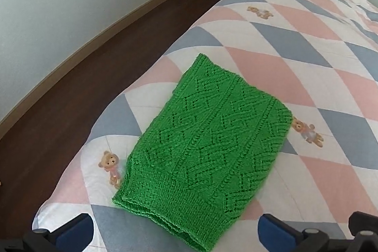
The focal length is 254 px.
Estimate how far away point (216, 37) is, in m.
0.522
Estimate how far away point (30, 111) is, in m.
1.101
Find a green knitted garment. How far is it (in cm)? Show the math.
Position in the image: (208, 155)
Endpoints: (152, 120), (256, 193)
Size in the image = sqrt((256 - 152)**2 + (193 - 120)**2) = 127 px
True size ~ 18.4 cm
Depth = focal length * true size / size in the image = 254 * 18.4 / 127 = 36.8 cm
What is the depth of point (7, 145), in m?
1.012
